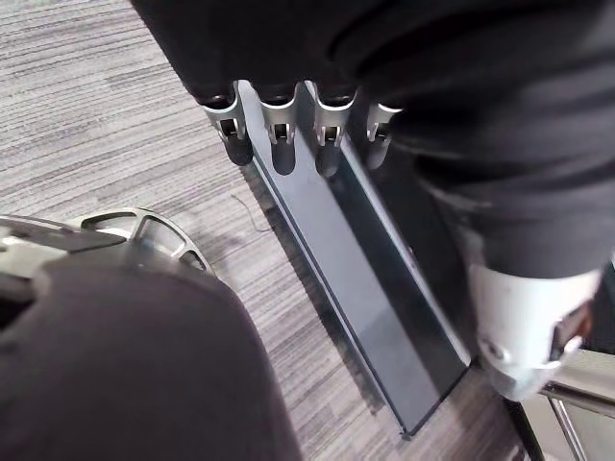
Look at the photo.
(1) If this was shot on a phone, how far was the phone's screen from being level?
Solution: 24 degrees.
